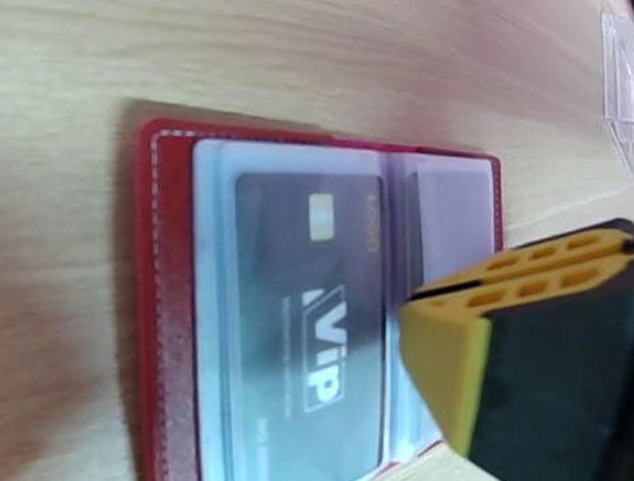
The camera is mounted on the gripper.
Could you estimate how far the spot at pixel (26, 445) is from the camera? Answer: 9.5 cm
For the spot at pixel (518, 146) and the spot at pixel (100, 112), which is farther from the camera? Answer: The spot at pixel (518, 146)
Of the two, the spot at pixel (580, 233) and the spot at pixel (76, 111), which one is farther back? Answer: The spot at pixel (580, 233)
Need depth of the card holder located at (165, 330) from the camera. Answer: 11.1 cm
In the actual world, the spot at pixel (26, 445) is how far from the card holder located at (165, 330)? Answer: 3.8 cm
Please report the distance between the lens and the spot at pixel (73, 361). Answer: 10.3 cm
